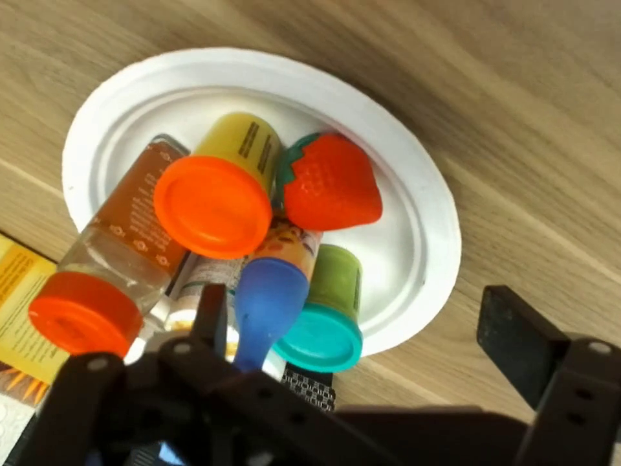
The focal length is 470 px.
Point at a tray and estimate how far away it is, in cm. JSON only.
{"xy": [435, 193], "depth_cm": 20.9}
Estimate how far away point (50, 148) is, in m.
0.280
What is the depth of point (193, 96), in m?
0.222
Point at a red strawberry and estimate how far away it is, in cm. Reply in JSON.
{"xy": [334, 184], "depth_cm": 20.3}
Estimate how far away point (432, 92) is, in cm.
19.9
